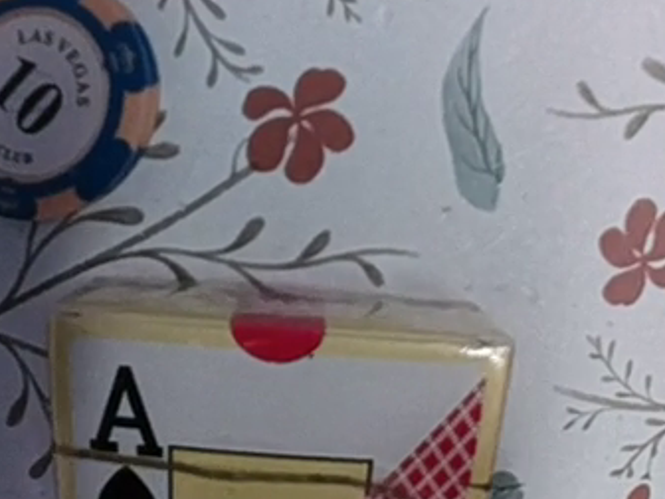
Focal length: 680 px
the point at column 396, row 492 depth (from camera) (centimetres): 9.2
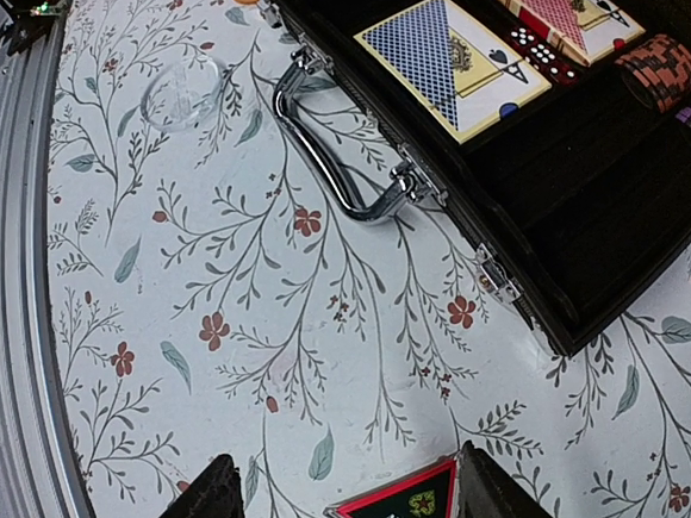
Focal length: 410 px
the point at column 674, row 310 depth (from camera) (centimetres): 16.2
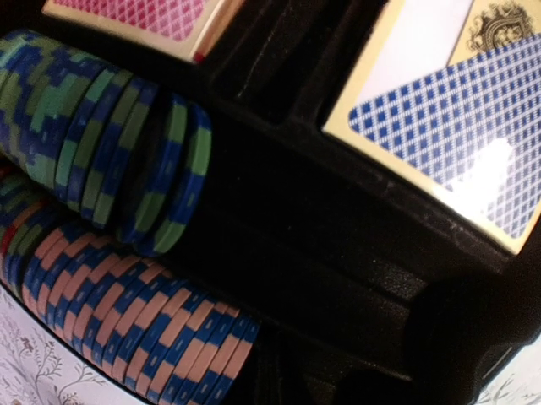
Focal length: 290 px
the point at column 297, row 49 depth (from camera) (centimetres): 6.1
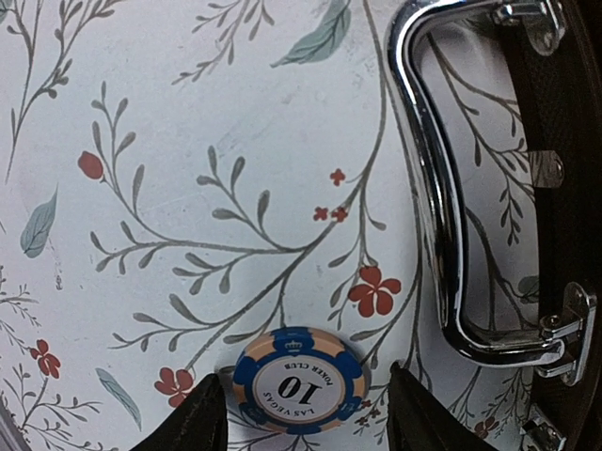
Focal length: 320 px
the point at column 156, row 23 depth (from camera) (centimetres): 7.3
